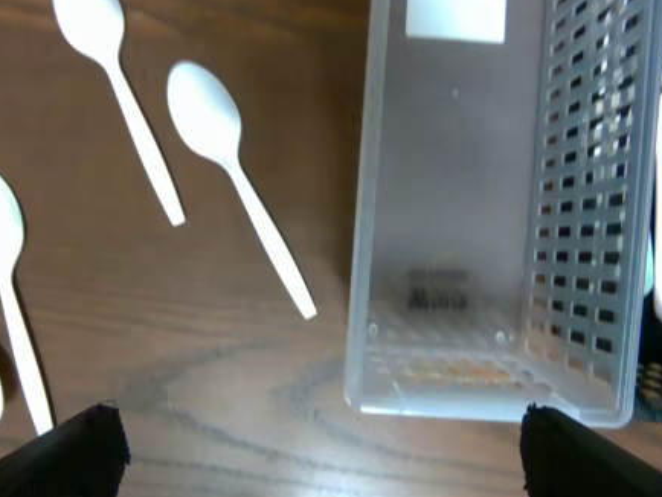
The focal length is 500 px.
For alignment with the white spoon at (203,110), how much vertical motion in the tool frame does the gripper need?
22 mm up

Robot, how far forward along the gripper's pointing direction is the white spoon at (203,110) from your fingertips?
~230 mm

Is the gripper more to the left than the white spoon at (203,110) is? (yes/no)
No

